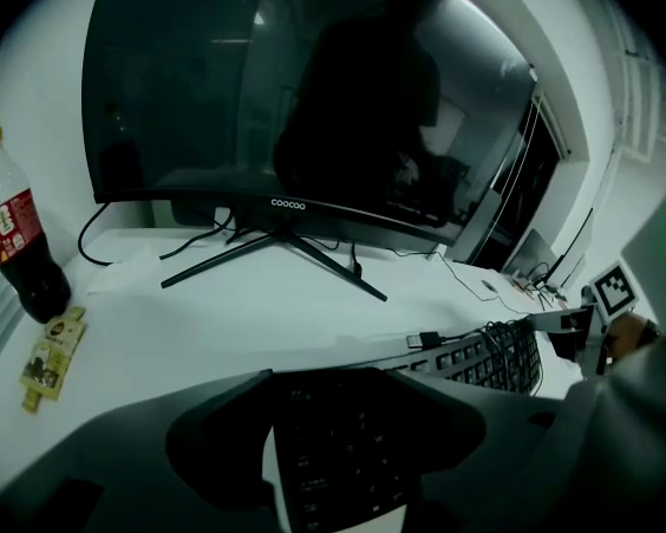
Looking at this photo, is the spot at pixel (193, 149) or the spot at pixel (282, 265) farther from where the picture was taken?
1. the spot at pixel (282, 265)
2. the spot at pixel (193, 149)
1. the spot at pixel (282, 265)
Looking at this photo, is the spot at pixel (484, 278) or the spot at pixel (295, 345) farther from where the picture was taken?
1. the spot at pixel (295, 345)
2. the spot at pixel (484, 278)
2. the spot at pixel (484, 278)
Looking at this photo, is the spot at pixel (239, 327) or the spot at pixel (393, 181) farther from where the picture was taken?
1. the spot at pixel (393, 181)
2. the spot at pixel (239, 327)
1. the spot at pixel (393, 181)
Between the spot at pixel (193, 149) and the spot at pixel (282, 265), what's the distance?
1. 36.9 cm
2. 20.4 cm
2. 20.4 cm
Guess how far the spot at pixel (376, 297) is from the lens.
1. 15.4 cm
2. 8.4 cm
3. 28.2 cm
3. 28.2 cm
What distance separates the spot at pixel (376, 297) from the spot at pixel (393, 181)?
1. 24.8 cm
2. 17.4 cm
2. 17.4 cm
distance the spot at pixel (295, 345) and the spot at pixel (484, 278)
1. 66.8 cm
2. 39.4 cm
1. 66.8 cm
